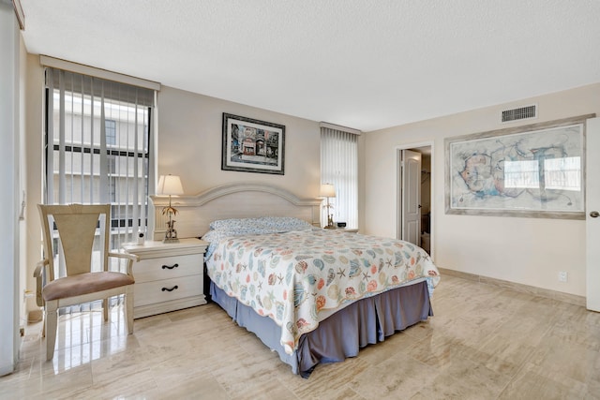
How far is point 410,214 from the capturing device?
17.8ft

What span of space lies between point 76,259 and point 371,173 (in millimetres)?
4611

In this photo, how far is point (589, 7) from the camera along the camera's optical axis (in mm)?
1934

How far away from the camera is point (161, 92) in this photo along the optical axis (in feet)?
11.1

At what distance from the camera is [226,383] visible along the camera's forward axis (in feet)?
5.92

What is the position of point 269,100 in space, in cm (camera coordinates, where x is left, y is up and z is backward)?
(40, 132, -384)

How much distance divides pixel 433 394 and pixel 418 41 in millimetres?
2538

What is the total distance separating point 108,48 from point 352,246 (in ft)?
9.05

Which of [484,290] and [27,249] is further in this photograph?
[484,290]

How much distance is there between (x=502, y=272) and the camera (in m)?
3.88

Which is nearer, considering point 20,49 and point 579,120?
point 20,49

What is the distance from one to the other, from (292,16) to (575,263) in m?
4.00

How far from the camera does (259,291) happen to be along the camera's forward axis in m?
2.19

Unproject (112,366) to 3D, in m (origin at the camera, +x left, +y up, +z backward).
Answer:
(1.27, -1.13, -1.97)

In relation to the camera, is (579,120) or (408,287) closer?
(408,287)

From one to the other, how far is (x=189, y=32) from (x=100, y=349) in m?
2.53

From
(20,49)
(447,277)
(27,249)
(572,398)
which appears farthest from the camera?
(447,277)

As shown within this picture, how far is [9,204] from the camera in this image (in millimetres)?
1886

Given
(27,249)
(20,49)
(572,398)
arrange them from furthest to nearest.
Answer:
(27,249), (20,49), (572,398)

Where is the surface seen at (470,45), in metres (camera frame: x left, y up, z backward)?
(-1.42, 1.29, -2.42)

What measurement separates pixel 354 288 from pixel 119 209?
8.52ft

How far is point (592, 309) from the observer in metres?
3.07

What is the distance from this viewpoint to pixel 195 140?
362 centimetres
